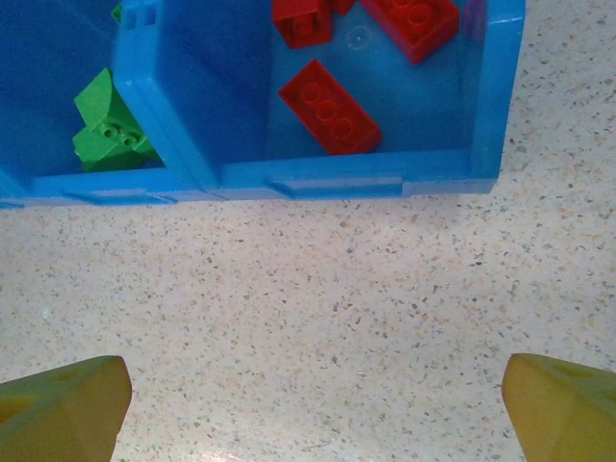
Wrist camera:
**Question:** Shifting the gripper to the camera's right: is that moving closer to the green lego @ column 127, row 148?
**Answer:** no

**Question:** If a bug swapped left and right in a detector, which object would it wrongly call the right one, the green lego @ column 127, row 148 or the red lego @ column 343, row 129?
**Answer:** the green lego

